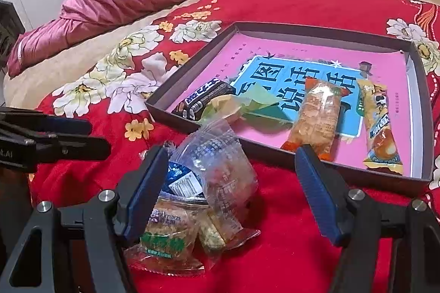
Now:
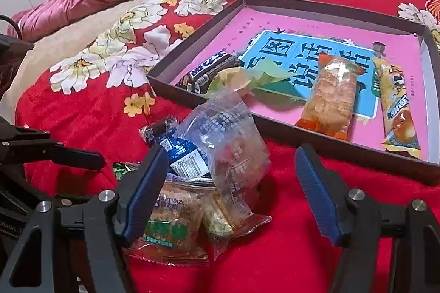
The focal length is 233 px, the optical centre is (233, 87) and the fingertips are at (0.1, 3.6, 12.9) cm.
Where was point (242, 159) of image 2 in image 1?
[230, 180]
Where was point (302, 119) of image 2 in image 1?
[287, 142]
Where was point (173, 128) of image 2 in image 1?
[170, 152]
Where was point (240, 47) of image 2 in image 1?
[232, 73]
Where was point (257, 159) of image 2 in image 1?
[244, 180]
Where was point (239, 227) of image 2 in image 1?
[230, 240]
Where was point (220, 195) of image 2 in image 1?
[213, 212]
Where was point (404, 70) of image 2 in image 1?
[388, 88]
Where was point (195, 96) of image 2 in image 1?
[190, 122]
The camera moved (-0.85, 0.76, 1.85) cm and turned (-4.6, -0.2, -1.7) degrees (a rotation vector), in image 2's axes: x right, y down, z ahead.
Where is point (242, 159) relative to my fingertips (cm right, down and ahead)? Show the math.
In image 1: (230, 180)
Lens distortion: small
Corrected for the turn = (230, 180) rotated by (4.6, 0.2, 1.7) degrees = (228, 159)
Shift in x = 228 - 242 = -14 px
Pixels from centre = 228 - 233 = -5 px
Depth = (focal length * move right - pixels from centre * move ahead) / shift = (233 * (-0.85) - (-5) * 1.85) / (-14) = (-198.05 - (-9.25)) / (-14) = -188.8 / (-14) = 13.5 cm
Right of the camera = (x - centre x) * depth / focal length = (242 - 233) * 13.5 / 233 = 0.5 cm
Down from the camera = (y - centre y) * depth / focal length = (159 - 87) * 13.5 / 233 = 4.2 cm
Offset = (right, down, depth) - fingertips = (0.5, 4.2, 13.5) - (0.1, 3.6, 12.9) = (0.4, 0.6, 0.6) cm
Between the fingers? yes
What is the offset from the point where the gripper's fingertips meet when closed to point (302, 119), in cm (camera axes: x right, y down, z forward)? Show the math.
In image 1: (287, 142)
Lens distortion: small
Corrected for the turn = (287, 142) rotated by (4.6, 0.2, 1.7) degrees = (286, 124)
Shift in x = 286 - 302 = -16 px
Pixels from centre = 286 - 233 = 53 px
Depth = (focal length * move right - pixels from centre * move ahead) / shift = (233 * (-0.85) - 53 * 1.85) / (-16) = (-198.05 - 98.05) / (-16) = -296.1 / (-16) = 18.5 cm
Right of the camera ≈ 5.7 cm
Down from the camera ≈ 2.6 cm
Offset = (right, down, depth) - fingertips = (5.7, 2.6, 18.5) - (0.1, 3.6, 12.9) = (5.6, -1.0, 5.6) cm
Between the fingers? no
